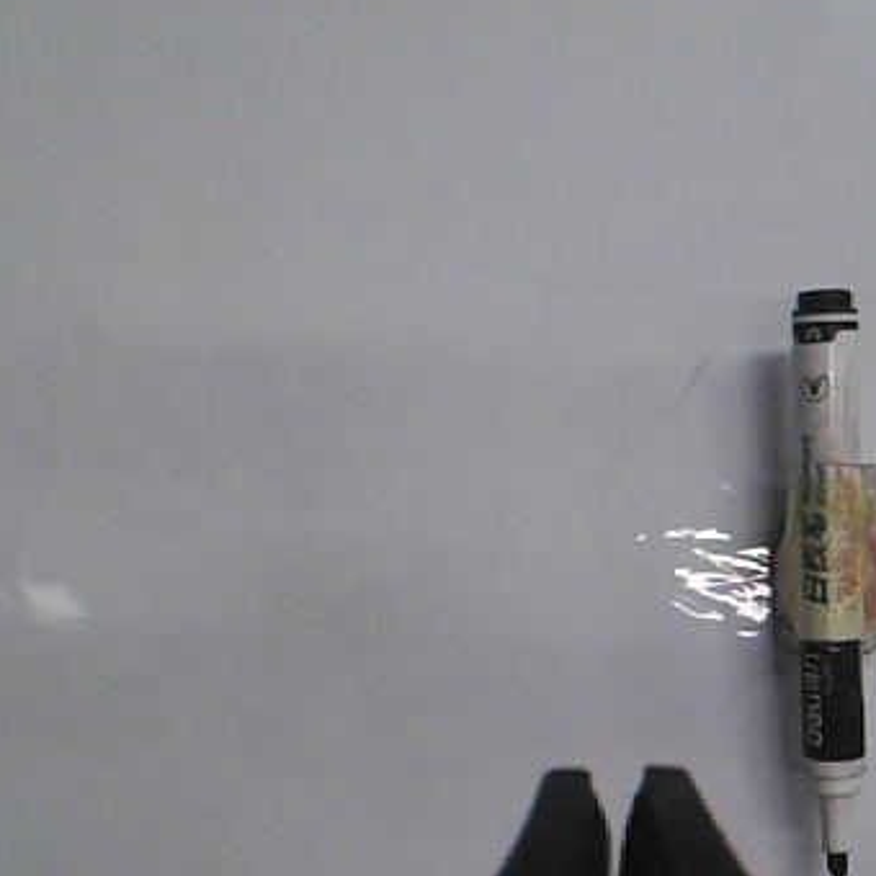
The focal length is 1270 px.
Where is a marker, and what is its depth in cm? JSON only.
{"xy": [828, 506], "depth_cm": 28.6}
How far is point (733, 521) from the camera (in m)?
0.314
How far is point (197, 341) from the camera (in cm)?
31.3
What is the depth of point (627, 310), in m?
0.314
